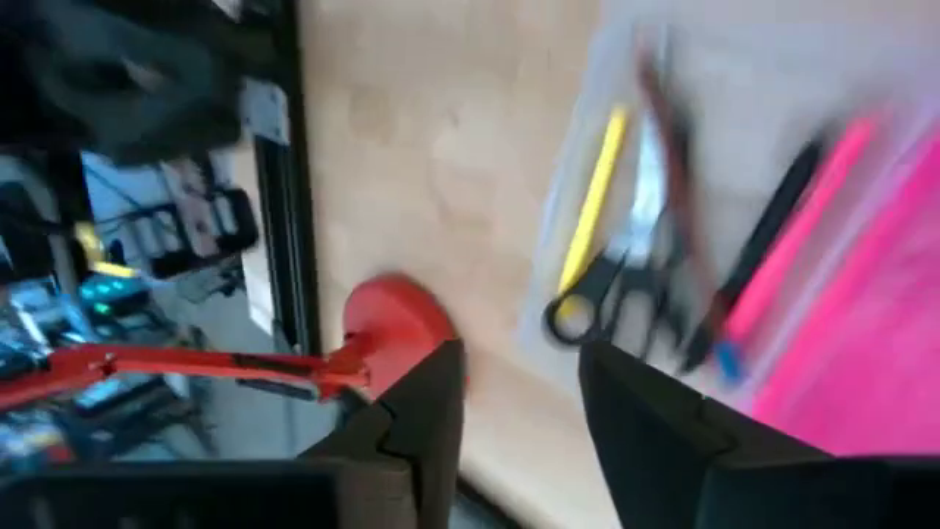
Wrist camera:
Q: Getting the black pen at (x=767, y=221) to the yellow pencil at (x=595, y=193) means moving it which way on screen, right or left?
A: Left
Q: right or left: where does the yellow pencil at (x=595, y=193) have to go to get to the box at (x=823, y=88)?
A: Right
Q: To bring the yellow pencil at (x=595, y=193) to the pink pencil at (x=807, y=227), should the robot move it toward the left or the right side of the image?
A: Right
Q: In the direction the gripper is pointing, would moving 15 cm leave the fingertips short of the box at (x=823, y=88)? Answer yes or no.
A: No
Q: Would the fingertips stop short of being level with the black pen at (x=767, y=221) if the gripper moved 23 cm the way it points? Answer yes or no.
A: No
